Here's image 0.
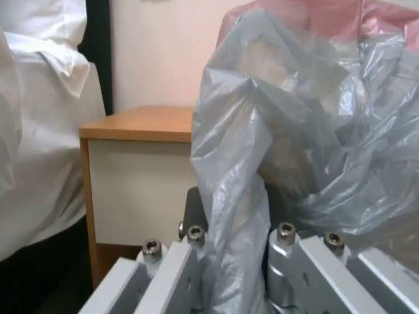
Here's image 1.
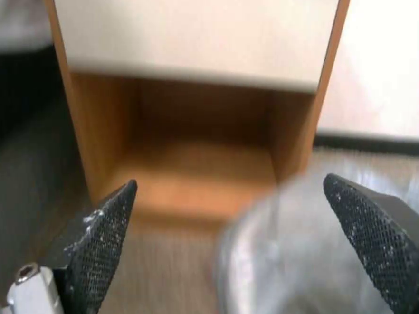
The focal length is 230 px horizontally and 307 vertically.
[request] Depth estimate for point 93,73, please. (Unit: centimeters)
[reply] 40.6 cm.
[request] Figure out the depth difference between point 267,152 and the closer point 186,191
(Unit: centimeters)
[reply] 11.0 cm.
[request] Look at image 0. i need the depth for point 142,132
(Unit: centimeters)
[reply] 37.0 cm.
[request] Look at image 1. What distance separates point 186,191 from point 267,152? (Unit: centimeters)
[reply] 23.8 cm.
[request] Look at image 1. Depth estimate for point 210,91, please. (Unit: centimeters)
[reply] 64.3 cm.
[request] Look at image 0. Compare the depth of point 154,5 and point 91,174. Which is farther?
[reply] Point 154,5.
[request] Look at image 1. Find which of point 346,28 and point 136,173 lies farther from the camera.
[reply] Point 346,28.
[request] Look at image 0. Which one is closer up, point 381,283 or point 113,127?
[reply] Point 381,283.
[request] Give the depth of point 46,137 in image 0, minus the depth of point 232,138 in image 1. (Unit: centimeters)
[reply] -24.6 cm.
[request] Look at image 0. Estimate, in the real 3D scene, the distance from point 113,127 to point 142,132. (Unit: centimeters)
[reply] 5.2 cm.
